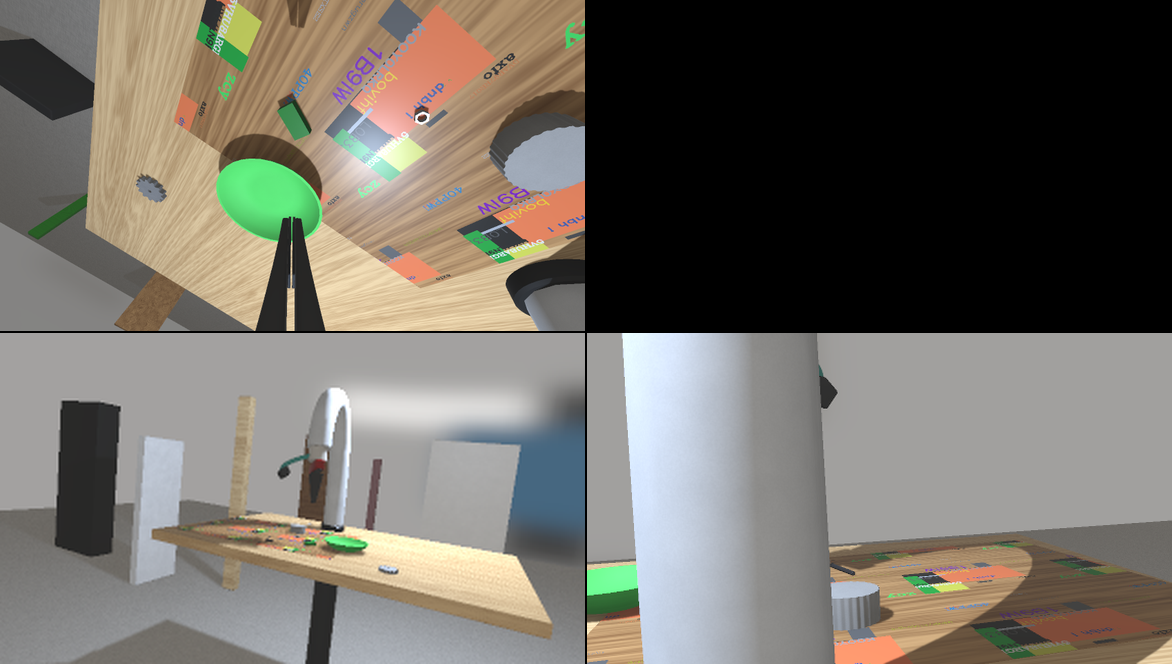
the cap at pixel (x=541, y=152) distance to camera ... 146 millimetres.
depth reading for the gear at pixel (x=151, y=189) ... 324 millimetres.
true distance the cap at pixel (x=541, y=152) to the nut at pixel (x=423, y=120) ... 74 millimetres.
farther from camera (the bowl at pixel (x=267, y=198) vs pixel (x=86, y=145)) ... Pixel (x=86, y=145).
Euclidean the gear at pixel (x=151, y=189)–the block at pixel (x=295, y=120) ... 260 millimetres.
